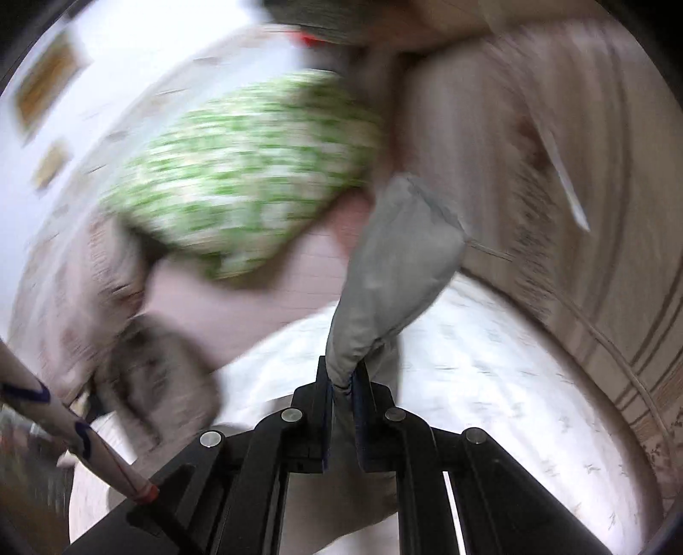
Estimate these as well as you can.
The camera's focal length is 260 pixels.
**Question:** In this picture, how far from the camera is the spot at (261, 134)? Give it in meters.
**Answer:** 0.308 meters.

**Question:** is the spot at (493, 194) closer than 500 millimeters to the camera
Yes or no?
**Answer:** Yes.

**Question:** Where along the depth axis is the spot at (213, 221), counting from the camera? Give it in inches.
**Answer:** 11.7 inches.

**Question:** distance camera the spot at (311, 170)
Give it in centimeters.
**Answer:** 34.5 centimeters.

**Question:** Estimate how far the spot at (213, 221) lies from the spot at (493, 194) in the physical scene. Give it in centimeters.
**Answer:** 33.5 centimeters.

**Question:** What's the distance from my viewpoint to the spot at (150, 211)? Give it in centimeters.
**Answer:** 28.2 centimeters.

